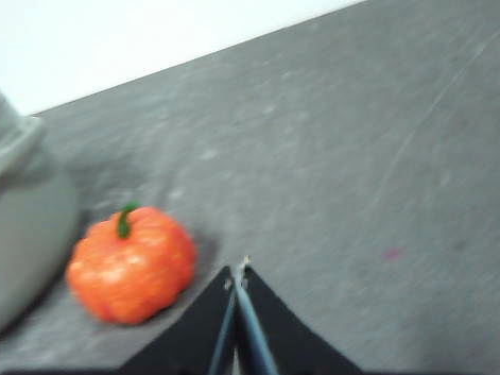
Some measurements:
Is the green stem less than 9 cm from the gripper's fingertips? No.
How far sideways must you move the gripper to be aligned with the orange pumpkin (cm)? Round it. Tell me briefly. 7 cm to the left or so.
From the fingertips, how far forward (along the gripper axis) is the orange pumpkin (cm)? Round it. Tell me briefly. Close to 15 cm.
